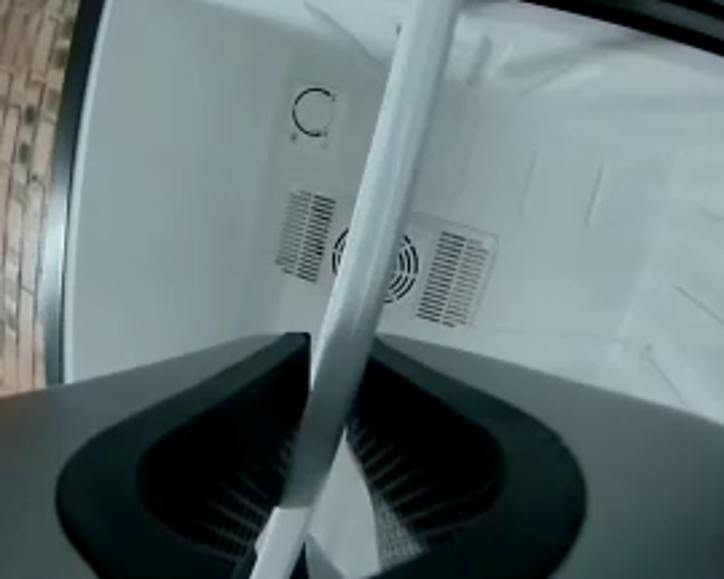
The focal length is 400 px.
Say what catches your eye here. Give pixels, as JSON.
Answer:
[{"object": "shelf", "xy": [390, 162]}]

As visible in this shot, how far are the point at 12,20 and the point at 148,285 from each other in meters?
0.816

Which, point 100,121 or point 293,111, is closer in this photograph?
point 100,121

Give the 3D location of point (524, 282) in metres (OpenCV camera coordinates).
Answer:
(0.145, -0.001, 0.363)

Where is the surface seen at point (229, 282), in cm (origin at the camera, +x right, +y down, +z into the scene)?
(-12.6, -0.2, 38.3)

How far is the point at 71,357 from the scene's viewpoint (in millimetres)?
234

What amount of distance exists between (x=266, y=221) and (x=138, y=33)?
23.5 cm

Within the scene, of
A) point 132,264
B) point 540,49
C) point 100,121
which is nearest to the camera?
point 540,49

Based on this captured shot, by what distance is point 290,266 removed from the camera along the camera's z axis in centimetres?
40.0

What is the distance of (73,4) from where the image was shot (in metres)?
0.494

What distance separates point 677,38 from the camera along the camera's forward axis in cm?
10.6

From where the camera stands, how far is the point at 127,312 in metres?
0.263

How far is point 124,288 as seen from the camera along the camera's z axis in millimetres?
250

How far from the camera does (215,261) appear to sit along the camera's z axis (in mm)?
345

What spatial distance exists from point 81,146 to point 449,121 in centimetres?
27.7

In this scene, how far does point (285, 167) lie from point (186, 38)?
178 mm

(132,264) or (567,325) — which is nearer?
(132,264)

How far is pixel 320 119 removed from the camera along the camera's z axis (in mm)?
339
